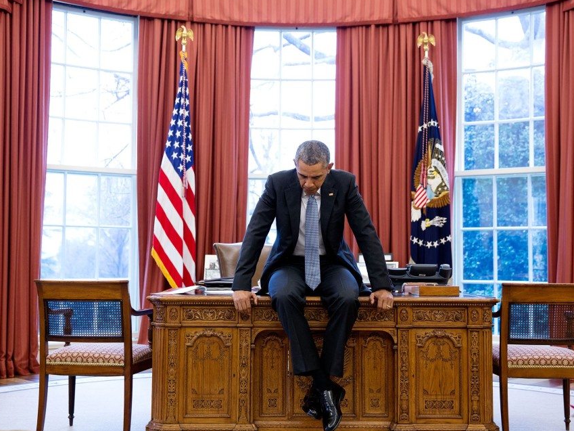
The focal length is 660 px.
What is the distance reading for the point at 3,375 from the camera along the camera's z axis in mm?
5276

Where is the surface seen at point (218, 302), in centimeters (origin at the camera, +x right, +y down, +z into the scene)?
(-34, 43, 329)

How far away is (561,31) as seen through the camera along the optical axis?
568 cm

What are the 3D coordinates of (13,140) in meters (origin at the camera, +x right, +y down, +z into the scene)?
(-2.26, -0.62, 5.45)

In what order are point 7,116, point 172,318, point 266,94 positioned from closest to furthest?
point 172,318
point 7,116
point 266,94

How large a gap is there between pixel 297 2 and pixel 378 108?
1.28 m

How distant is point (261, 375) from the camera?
334 cm

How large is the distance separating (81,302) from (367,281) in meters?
2.40

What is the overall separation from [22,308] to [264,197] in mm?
2987

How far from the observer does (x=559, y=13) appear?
5.71 meters

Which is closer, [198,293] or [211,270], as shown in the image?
[198,293]

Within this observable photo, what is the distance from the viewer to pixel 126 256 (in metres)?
6.23

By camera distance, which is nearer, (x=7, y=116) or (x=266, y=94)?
(x=7, y=116)

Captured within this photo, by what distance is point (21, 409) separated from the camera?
4.12 metres

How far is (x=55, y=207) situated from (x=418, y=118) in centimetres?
341

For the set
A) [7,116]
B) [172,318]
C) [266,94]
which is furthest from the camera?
[266,94]

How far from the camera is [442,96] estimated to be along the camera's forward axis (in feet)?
19.9

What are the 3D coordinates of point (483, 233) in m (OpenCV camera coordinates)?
(1.84, 0.16, 6.19)

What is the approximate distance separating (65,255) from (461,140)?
12.6 ft

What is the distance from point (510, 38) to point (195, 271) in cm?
362

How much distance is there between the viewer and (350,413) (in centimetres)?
333

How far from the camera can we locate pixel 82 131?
20.1 feet

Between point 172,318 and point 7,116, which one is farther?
point 7,116
